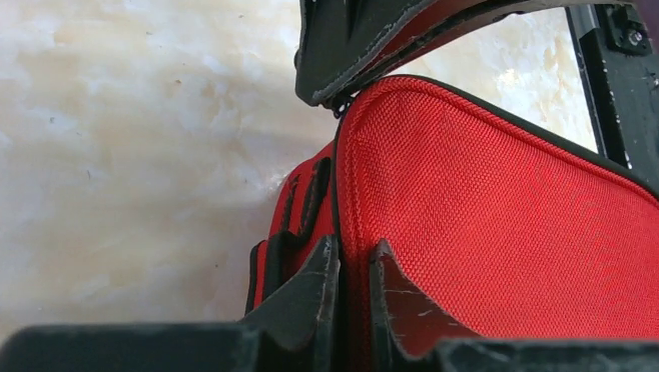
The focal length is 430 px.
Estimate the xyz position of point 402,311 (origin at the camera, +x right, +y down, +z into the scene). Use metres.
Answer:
(0.014, 0.024, 0.083)

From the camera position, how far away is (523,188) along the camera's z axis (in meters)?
0.188

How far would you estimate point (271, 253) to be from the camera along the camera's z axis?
0.514 ft

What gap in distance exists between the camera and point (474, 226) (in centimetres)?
17.2

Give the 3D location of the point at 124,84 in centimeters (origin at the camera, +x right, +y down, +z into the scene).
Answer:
(-10.2, -5.1, 22.1)

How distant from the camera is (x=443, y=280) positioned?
16.0 centimetres

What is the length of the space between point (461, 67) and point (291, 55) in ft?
0.462

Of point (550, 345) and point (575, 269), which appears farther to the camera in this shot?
point (575, 269)

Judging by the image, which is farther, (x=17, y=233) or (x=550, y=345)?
(x=17, y=233)

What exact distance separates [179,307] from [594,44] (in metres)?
0.458

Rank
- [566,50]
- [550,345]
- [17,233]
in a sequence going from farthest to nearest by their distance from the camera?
[566,50]
[17,233]
[550,345]

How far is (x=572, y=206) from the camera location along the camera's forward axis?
20.0cm

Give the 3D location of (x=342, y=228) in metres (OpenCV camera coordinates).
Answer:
(0.004, 0.014, 0.138)

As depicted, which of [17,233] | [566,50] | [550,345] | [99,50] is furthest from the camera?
[566,50]

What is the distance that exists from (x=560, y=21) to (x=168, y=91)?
0.376m

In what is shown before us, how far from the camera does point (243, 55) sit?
0.835 ft

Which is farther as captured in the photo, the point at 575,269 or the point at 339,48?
the point at 575,269

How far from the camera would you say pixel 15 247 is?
184 millimetres

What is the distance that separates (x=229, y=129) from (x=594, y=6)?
429 millimetres

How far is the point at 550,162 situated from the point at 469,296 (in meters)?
0.081

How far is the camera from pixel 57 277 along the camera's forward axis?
187 millimetres

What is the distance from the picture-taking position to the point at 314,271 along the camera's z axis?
0.110 m

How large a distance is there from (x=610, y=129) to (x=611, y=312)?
0.904ft
